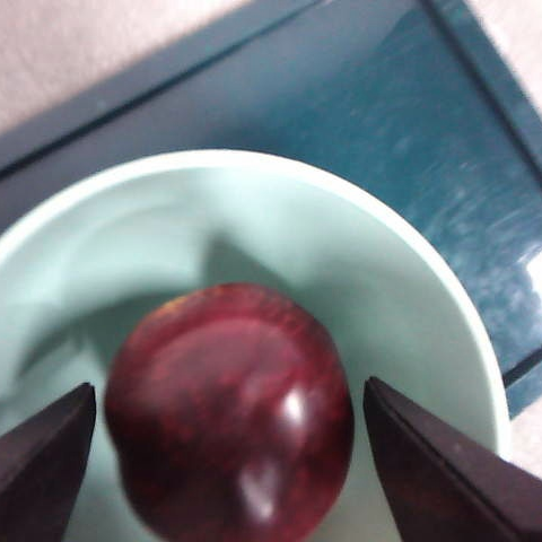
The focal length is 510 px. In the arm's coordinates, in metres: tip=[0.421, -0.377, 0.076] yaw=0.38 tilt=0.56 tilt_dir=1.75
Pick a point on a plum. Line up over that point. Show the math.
Plum: pixel (230, 410)
Spot straight below the gripper: (236, 394)
Offset right in the image ≈ -0.004 m
Offset up in the image ≈ -0.002 m
Image right, in the arm's axes = (cos(yaw), sin(yaw)) = (cos(0.38), sin(0.38)) = (0.929, 0.371)
Image up, in the arm's axes = (-sin(yaw), cos(yaw)) = (-0.371, 0.929)
Move = offset right · image right + offset up · image up = -0.004 · (0.929, 0.371) + (-0.002) · (-0.371, 0.929) = (-0.003, -0.003) m
New position = tip + move = (0.421, -0.377) + (-0.003, -0.003) = (0.418, -0.380) m
Distance to move = √((-0.003)² + (-0.003)²) = 0.004 m
Lined up to begin with (within 0.02 m)? 0.004 < 0.02, so yes
